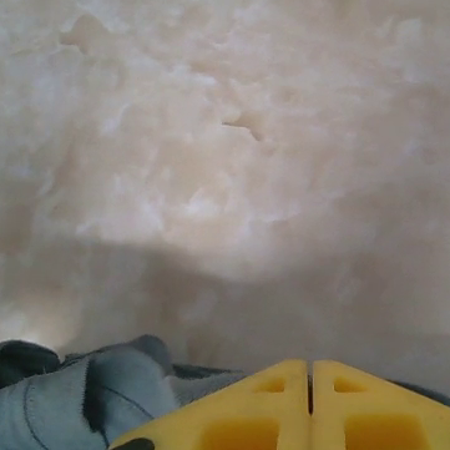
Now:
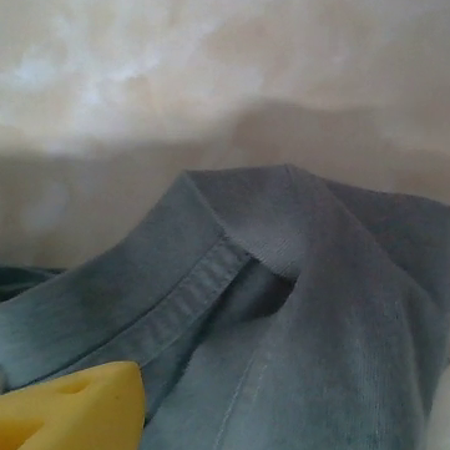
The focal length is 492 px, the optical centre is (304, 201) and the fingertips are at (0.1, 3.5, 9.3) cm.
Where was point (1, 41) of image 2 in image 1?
[175, 183]
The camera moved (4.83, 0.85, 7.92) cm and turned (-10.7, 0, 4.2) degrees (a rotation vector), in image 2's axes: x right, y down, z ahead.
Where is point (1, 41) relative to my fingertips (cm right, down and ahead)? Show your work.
Same point in image 1: (175, 183)
Lens distortion: small
With the camera's turn undone = (175, 183) rotated by (10.7, 0, -4.2) degrees = (168, 99)
Shift in x = 168 - 1 = 167 px
Pixels from centre = 168 - 304 = -136 px
Depth = (focal length * move right - pixels from centre * move ahead) / shift = (492 * 4.83 - (-136) * 7.92) / 167 = (2376.36 - (-1077.12)) / 167 = 3453.48 / 167 = 20.7 cm
Right of the camera ≈ -12.9 cm
Down from the camera ≈ -6.8 cm
Offset = (right, down, depth) - fingertips = (-12.9, -6.8, 20.7) - (0.1, 3.5, 9.3) = (-13.0, -10.3, 11.4) cm
Between the fingers? no
